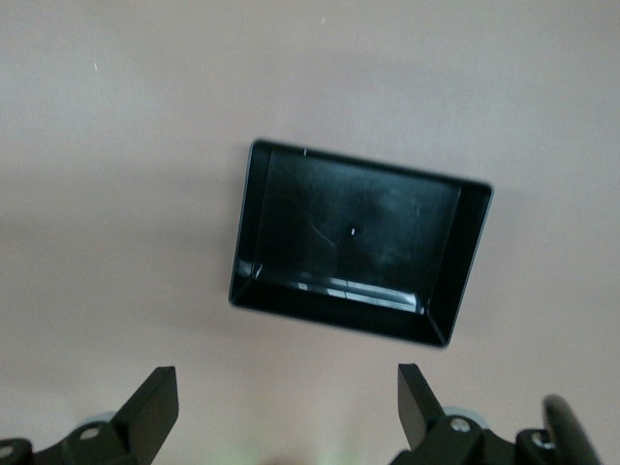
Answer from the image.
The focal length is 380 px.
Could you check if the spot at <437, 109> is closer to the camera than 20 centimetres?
nope
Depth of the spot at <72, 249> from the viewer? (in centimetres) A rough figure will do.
It's roughly 66 centimetres from the lens.
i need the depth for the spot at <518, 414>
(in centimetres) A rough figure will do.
65 centimetres or so.
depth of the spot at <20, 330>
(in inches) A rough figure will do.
28 inches, roughly.
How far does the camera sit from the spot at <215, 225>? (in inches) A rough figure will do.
About 25 inches from the camera.
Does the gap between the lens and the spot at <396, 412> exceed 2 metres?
nope
